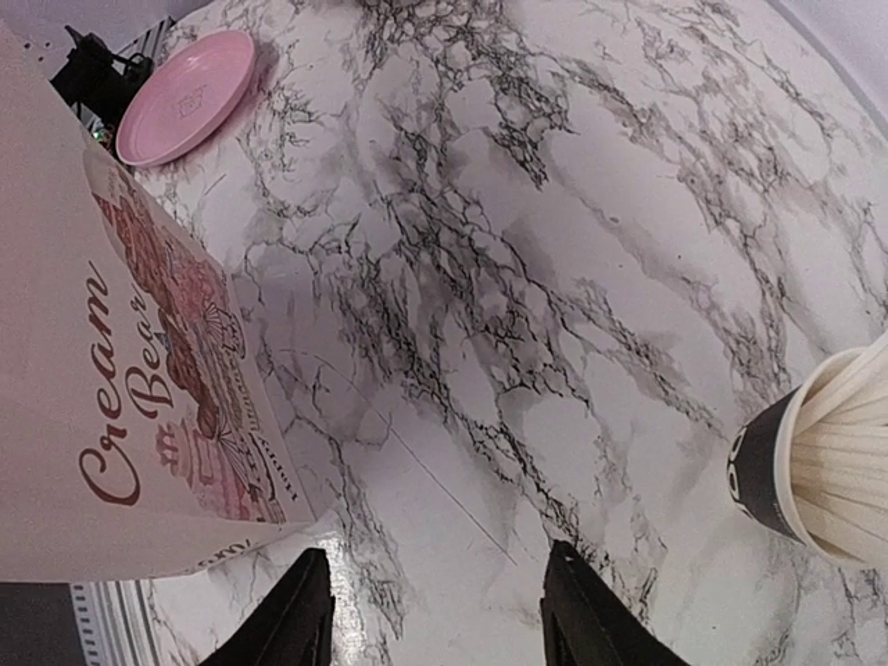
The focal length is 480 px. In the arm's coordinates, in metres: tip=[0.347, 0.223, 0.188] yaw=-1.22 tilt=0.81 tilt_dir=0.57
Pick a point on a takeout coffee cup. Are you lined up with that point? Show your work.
Takeout coffee cup: at (759, 484)
Where the gripper would land, going straight down: (505, 519)
Error right in the image ≈ 0.121 m
Error up in the image ≈ 0.008 m
Image right, in the arm's axes = (cos(yaw), sin(yaw)) = (cos(-1.22), sin(-1.22)) = (0.344, -0.939)
Image up, in the arm's axes = (-sin(yaw), cos(yaw)) = (0.939, 0.344)
Move = error right × image right + error up × image up = 0.121 × (0.344, -0.939) + 0.008 × (0.939, 0.344) = (0.049, -0.111) m
Target = tip + move = (0.347, 0.223) + (0.049, -0.111) = (0.396, 0.112) m
Distance to move = √(0.049² + (-0.111)²) = 0.121 m
Lined up (within 0.02 m)? 0.121 ≥ 0.02, so no
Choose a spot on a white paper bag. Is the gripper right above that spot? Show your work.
White paper bag: at (146, 465)
Where the gripper would land, going straight down: (505, 519)
Error right in the image ≈ -0.116 m
Error up in the image ≈ 0.021 m
Image right, in the arm's axes = (cos(yaw), sin(yaw)) = (cos(-1.22), sin(-1.22)) = (0.344, -0.939)
Image up, in the arm's axes = (-sin(yaw), cos(yaw)) = (0.939, 0.344)
Move = error right × image right + error up × image up = -0.116 × (0.344, -0.939) + 0.021 × (0.939, 0.344) = (-0.020, 0.116) m
Target = tip + move = (0.347, 0.223) + (-0.020, 0.116) = (0.327, 0.339) m
Distance to move = √((-0.020)² + 0.116²) = 0.118 m
Lined up (within 0.02 m)? 0.118 ≥ 0.02, so no
